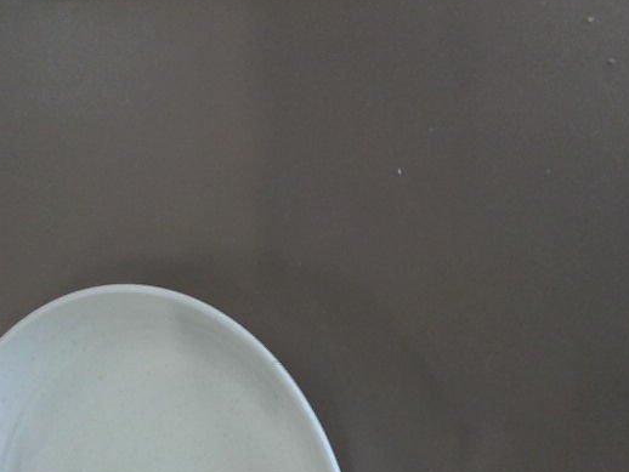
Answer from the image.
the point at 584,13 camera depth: 8 inches
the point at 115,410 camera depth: 10 inches
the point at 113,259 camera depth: 10 inches
